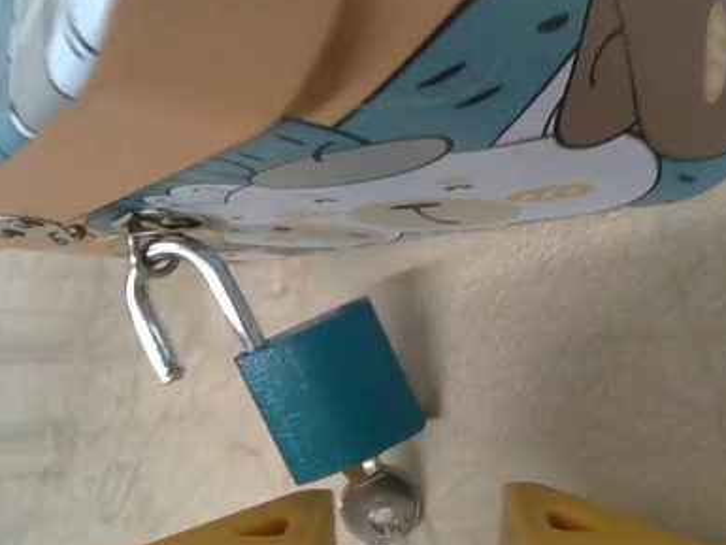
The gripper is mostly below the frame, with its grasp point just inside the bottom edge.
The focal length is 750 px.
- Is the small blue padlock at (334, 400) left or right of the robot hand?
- left
